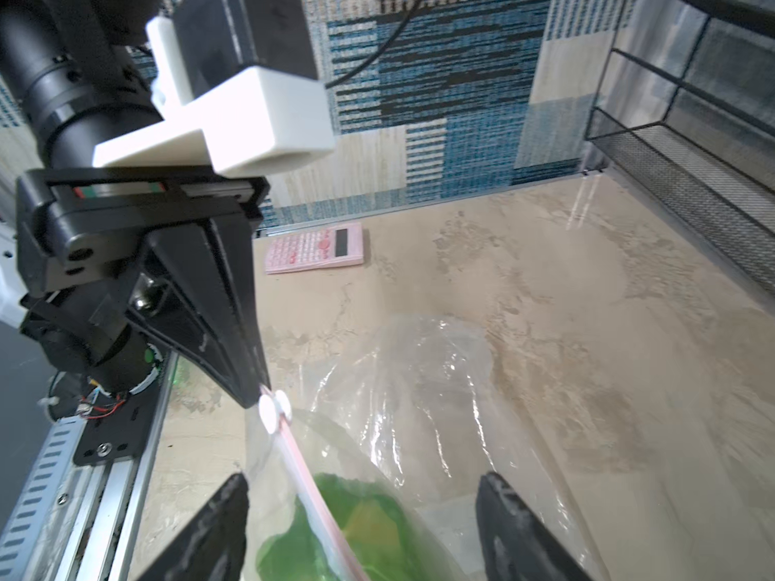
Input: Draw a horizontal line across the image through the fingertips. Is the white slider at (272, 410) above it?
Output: Yes.
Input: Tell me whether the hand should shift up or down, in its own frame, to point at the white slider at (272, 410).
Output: Down.
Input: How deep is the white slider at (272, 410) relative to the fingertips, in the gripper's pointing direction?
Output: 5.4 centimeters.
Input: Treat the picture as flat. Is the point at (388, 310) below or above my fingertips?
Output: Above.
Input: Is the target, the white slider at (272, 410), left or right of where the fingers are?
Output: Left.
